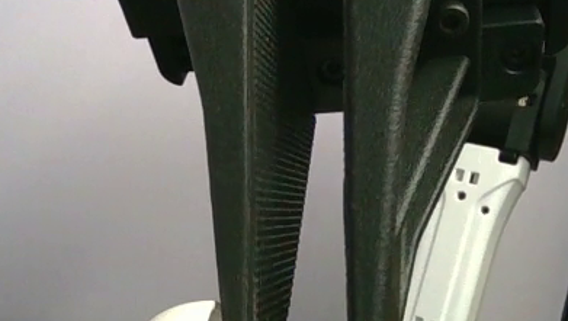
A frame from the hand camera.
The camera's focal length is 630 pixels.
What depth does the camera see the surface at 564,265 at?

Approx. 741 mm

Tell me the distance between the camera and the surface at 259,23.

Approx. 103 mm

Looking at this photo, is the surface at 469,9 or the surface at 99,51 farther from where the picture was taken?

The surface at 99,51

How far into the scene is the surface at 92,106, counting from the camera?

Approx. 726 mm

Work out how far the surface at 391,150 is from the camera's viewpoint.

Approx. 91 mm

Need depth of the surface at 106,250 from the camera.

Approx. 761 mm

